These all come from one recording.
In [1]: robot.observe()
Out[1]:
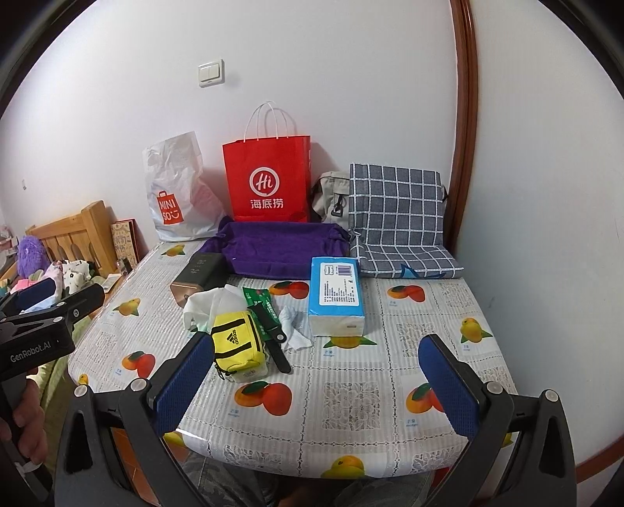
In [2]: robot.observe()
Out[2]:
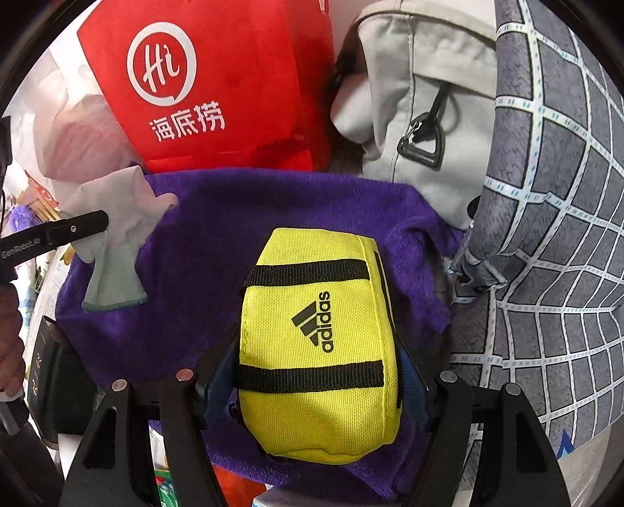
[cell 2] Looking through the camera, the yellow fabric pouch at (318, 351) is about 9 centimeters away.
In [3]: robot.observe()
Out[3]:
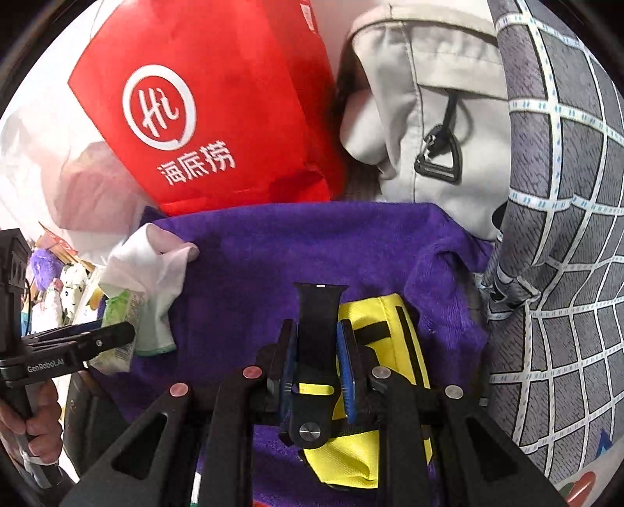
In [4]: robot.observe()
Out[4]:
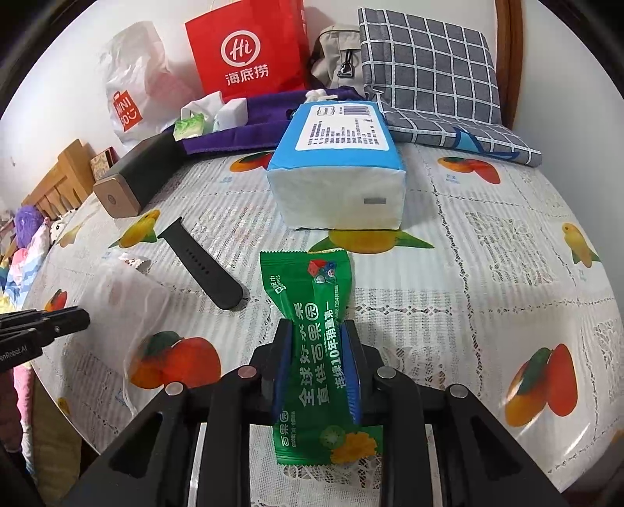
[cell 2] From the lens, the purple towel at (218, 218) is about 21 centimeters away.
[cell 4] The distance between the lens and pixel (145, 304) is 15 centimeters.
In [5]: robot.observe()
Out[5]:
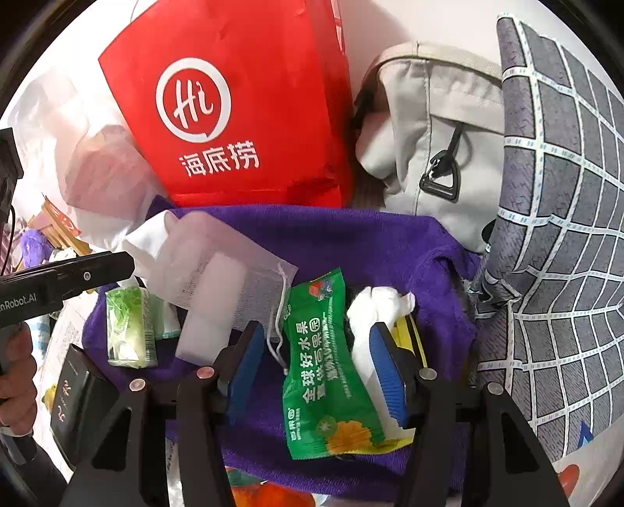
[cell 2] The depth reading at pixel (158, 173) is 22 centimeters.
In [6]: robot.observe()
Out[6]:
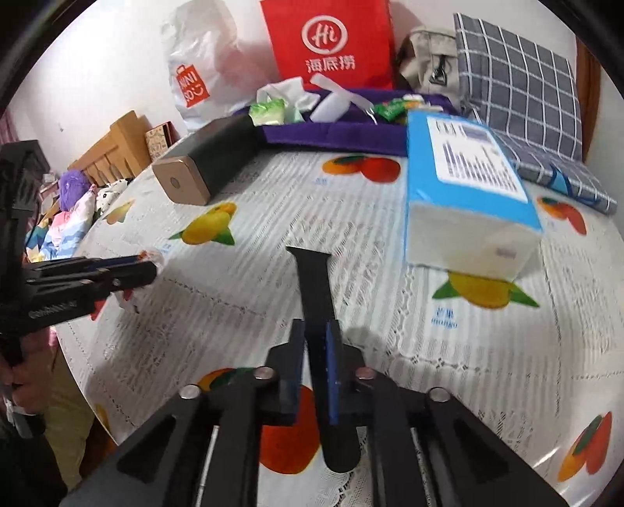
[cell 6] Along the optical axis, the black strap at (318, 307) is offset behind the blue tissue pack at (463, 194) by 4 centimeters.
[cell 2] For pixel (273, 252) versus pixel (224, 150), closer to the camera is pixel (273, 252).
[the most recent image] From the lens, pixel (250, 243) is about 19 centimeters away.
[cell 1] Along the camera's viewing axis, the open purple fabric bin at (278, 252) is 60 centimeters out.
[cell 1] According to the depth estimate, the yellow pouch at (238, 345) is 32 centimeters from the camera.
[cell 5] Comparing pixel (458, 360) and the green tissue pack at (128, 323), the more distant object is the green tissue pack at (128, 323).
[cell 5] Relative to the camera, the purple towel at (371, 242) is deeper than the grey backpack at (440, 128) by 6 centimeters.
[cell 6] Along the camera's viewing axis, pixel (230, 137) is 24 centimeters out.
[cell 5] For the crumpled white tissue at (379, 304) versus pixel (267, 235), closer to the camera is the crumpled white tissue at (379, 304).
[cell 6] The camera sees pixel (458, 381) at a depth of 10 centimeters.
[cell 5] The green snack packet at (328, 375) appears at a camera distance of 12 centimeters.
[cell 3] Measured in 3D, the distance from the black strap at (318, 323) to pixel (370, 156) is 13 centimeters.
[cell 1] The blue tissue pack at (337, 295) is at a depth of 39 centimeters.
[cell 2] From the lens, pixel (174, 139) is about 18 centimeters away.
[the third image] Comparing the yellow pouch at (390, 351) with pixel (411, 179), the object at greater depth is pixel (411, 179).
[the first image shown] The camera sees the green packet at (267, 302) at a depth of 44 centimeters.
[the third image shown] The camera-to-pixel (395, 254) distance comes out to 16 centimeters.
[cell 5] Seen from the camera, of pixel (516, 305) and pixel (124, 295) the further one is pixel (124, 295).
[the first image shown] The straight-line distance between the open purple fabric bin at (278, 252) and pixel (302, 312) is 21 centimeters.
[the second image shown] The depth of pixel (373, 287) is 10 centimeters.
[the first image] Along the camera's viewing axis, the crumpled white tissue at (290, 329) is 39 centimeters out.
